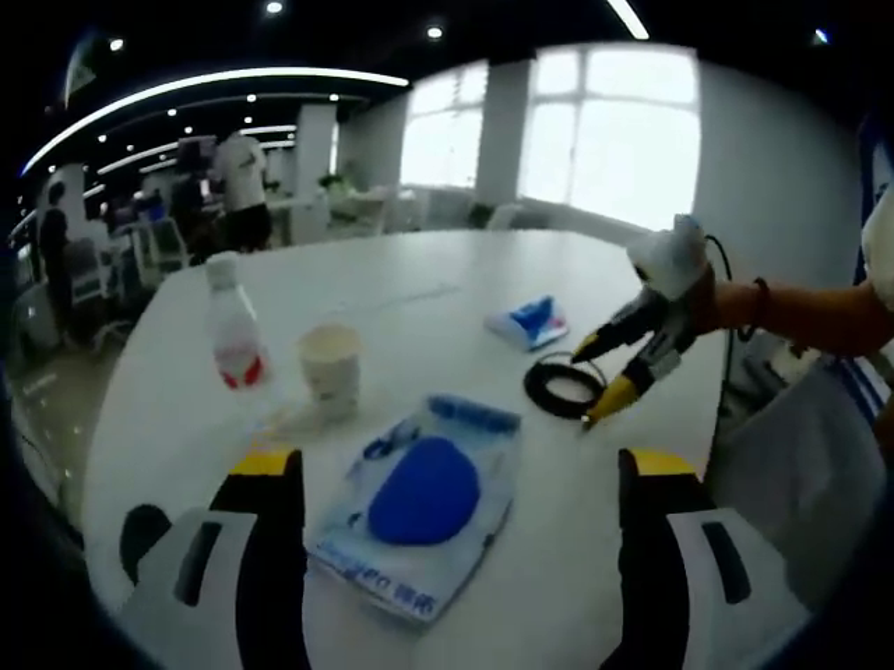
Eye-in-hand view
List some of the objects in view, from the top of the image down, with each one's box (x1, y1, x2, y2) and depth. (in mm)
1. office chair: [485, 204, 522, 232]; 1515 mm
2. plastic bottle: [205, 253, 278, 420]; 197 mm
3. blue and white packet: [485, 296, 570, 352]; 497 mm
4. paper cup: [299, 324, 360, 422]; 271 mm
5. black cable coil: [524, 352, 606, 420]; 362 mm
6. blue and white packet: [306, 395, 521, 625]; 186 mm

